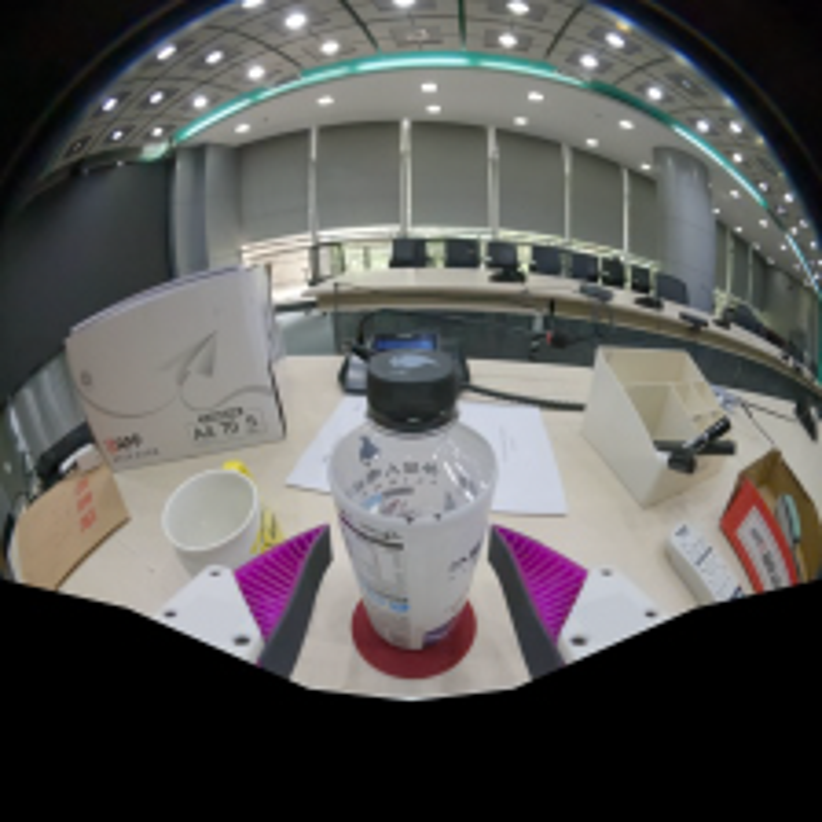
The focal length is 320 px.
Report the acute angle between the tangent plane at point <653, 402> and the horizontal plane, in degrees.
roughly 89 deg

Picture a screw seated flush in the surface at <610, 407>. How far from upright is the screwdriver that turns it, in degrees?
roughly 90 deg

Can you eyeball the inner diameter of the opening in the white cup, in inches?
roughly 3.0 inches

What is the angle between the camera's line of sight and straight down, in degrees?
roughly 59 deg

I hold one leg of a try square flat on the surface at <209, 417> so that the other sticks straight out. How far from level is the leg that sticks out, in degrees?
roughly 2 deg

